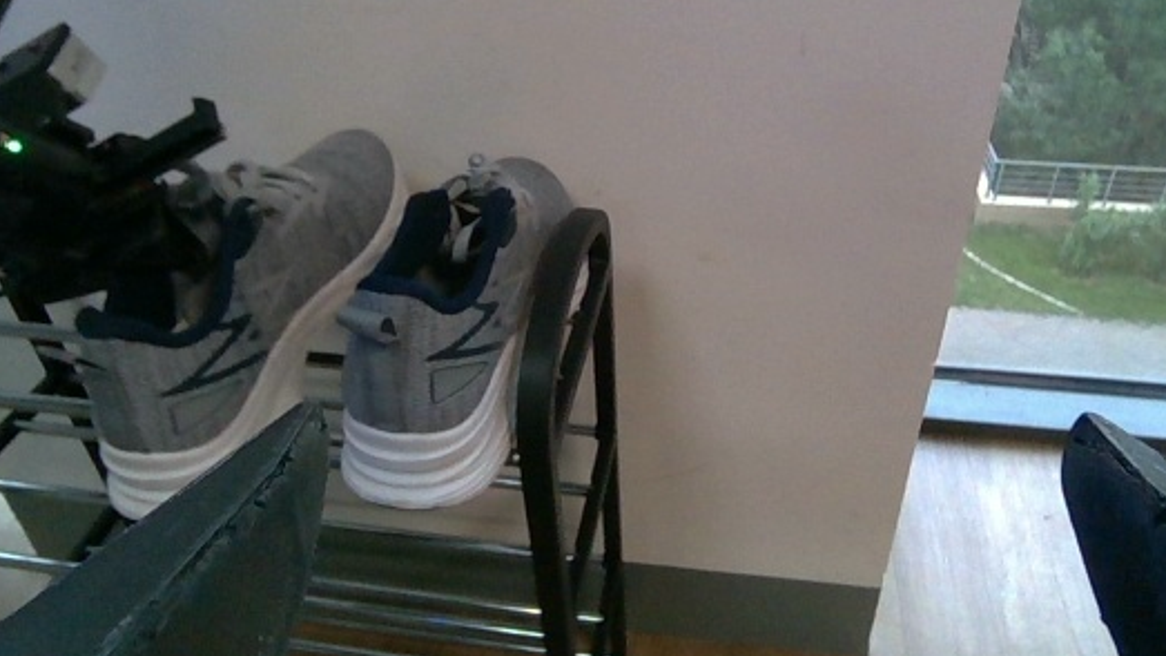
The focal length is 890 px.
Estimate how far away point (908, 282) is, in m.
0.616
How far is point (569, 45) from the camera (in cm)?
55.2
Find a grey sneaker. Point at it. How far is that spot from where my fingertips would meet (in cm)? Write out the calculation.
Where the fingertips would meet: pixel (694, 436), depth ~ 10.0 cm
Grey sneaker: pixel (181, 387), depth ~ 39.8 cm
Forward = object depth - fingertip depth = 39.8 - 10.0 = 29.8 cm
Right of the fingertips ~ -20.8 cm
Down from the fingertips ~ 4.5 cm
Distance = sqrt(forward**2 + right**2 + down**2) = sqrt(29.8**2 + (-20.8)**2 + 4.5**2) = 36.6 cm
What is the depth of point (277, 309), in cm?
41.2
